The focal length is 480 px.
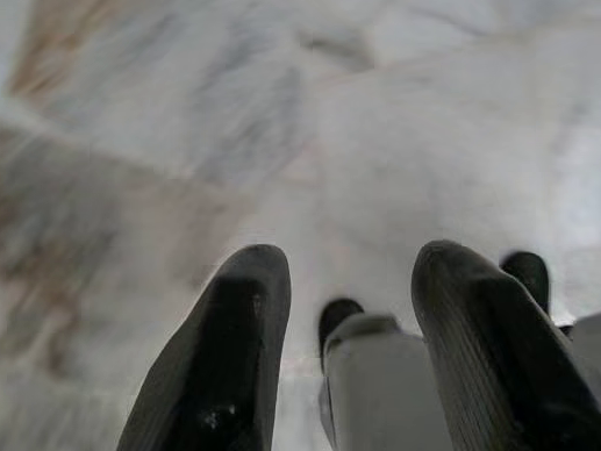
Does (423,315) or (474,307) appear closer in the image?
(474,307)

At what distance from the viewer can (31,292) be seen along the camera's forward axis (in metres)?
0.673

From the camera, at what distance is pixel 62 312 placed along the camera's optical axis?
2.199ft

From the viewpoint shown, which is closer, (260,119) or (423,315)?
(423,315)

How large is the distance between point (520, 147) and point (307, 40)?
33.9 cm

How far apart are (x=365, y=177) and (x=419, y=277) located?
57.2cm

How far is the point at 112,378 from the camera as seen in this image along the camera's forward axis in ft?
2.177

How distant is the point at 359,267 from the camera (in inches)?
25.81

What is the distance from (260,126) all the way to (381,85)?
0.180m

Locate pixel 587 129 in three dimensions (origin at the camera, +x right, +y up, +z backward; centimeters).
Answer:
(40.9, 13.6, -65.3)

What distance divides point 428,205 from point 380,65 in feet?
0.687

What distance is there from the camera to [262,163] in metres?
0.666

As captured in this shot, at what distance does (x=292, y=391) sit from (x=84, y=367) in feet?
0.961

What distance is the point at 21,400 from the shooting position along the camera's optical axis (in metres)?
0.666

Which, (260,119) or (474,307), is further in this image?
(260,119)

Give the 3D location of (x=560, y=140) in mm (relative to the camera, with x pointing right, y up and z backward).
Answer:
(369, 121, -652)

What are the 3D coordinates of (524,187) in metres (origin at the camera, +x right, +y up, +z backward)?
(0.316, 0.053, -0.650)

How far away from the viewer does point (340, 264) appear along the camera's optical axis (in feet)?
2.156

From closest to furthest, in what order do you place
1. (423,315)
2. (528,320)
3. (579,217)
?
1. (528,320)
2. (423,315)
3. (579,217)

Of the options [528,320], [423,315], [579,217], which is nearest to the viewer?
[528,320]

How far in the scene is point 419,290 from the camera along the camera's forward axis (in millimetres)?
96

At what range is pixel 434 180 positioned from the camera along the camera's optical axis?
25.80 inches

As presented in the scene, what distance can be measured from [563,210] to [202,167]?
0.511 m
